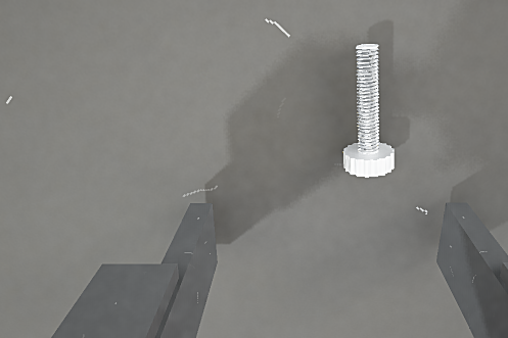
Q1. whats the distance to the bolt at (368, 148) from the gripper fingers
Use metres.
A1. 0.032 m

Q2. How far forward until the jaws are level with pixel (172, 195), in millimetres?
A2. 6 mm

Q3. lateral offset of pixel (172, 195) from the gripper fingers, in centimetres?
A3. left 5.0 cm

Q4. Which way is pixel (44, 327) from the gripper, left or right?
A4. left

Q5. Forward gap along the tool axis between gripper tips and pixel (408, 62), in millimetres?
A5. 5 mm

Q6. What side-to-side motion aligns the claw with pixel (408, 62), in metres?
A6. right 0.022 m

